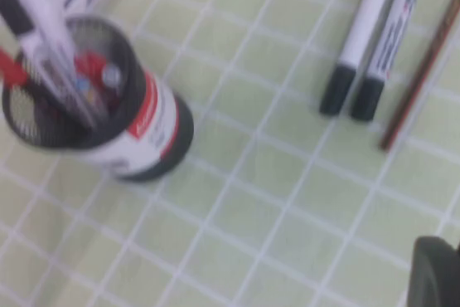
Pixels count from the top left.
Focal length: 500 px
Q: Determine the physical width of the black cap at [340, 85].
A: Around 1.5 cm across.
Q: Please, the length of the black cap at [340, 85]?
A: About 3.7 cm, I think.
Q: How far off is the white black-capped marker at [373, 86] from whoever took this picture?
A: I'd say 34.9 cm.
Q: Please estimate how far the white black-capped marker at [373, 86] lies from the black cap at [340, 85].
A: Roughly 2.3 cm.
